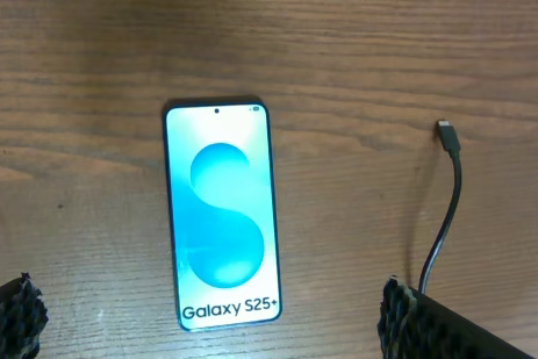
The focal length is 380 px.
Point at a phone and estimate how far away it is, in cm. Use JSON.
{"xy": [216, 127], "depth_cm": 26.6}
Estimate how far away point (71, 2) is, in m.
0.261
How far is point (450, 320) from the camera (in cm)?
7.6
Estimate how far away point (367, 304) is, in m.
0.293
